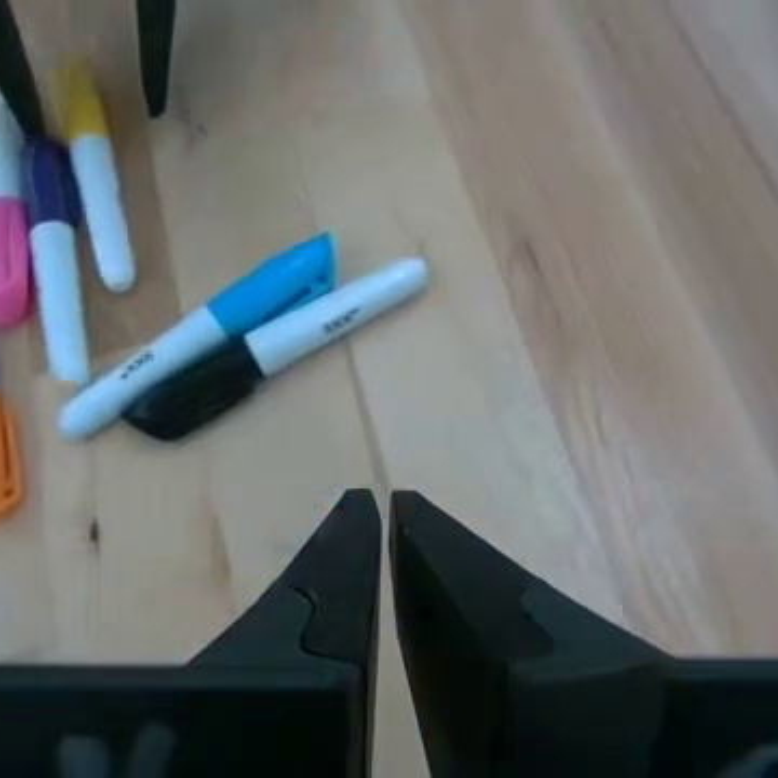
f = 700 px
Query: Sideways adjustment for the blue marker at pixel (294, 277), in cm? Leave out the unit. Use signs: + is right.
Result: -1.6
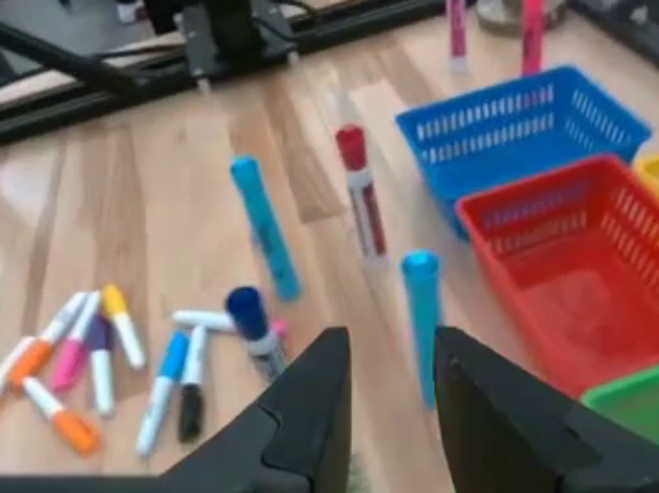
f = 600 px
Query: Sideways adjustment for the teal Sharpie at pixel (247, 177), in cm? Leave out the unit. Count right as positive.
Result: -6.3
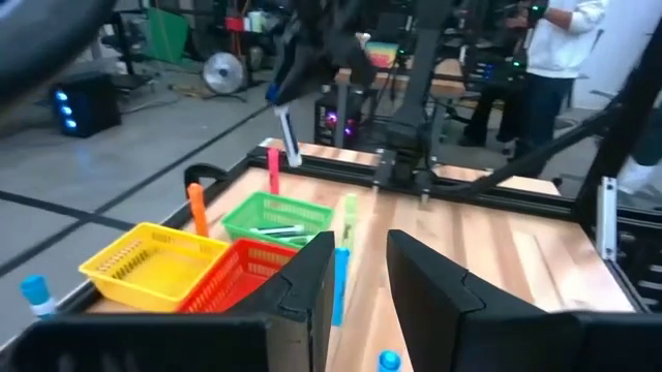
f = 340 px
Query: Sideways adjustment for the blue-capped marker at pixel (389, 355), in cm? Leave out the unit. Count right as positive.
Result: +3.5
